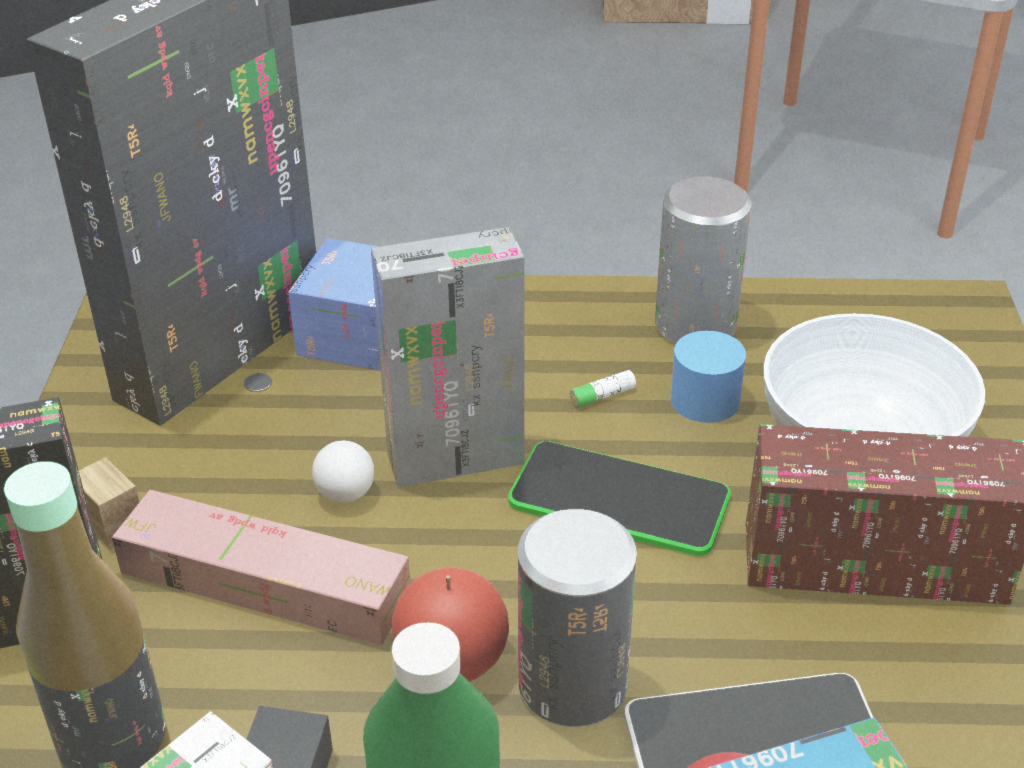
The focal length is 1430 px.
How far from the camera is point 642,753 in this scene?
2.698 ft

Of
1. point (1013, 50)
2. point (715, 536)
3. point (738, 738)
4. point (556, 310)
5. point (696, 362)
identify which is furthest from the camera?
point (1013, 50)

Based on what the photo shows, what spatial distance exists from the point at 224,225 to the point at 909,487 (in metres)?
0.511

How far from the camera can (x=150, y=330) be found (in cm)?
101.2

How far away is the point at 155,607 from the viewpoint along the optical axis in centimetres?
92.2

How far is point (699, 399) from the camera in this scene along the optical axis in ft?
3.435

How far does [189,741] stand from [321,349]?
0.526 metres

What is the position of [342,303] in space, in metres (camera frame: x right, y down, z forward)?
(-0.128, -0.061, 1.077)

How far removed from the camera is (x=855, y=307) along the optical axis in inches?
46.07

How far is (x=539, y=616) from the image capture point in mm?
792

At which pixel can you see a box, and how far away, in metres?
[179,185], 0.982 metres

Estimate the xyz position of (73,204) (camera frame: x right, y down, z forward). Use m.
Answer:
(-0.296, -0.121, 0.966)

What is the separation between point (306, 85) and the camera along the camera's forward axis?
303.9cm

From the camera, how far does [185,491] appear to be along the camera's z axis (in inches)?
39.59

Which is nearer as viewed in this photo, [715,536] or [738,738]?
[738,738]

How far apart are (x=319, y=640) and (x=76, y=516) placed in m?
0.249

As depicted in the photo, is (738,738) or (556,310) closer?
(738,738)

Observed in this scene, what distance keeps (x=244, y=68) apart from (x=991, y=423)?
0.598 meters

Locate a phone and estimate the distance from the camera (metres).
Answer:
(623,496), 0.987 metres
